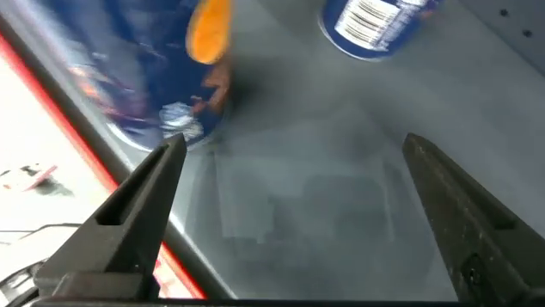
(1) camera to the point at x=359, y=150 distance pls
Use inches. No need to be exact.
Solution: 7 inches.
(2) Q: distance between the point at x=359, y=179 and the point at x=380, y=212 (inches)? No need to be exact.
Solution: 1 inch.
(3) Quick one: the point at x=127, y=267 or the point at x=189, y=89, which is farther out from the camera?
Solution: The point at x=189, y=89.
(4) what is distance of the point at x=234, y=185 to the camera
Use inches. No need to be exact.
Solution: 6 inches.
